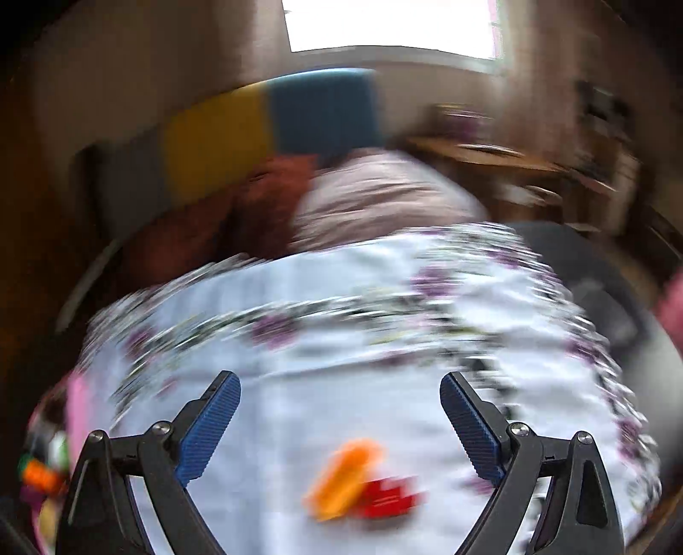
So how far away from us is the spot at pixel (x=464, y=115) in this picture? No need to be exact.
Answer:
Depth: 33 inches.
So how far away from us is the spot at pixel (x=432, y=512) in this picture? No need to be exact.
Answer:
Depth: 6 inches.
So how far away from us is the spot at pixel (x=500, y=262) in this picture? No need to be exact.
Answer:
Depth: 13 inches.
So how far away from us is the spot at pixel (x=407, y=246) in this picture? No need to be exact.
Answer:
Depth: 15 inches.
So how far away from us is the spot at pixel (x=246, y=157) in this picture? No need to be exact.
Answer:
Depth: 28 inches.
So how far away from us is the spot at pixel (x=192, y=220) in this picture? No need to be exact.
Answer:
Depth: 25 inches.
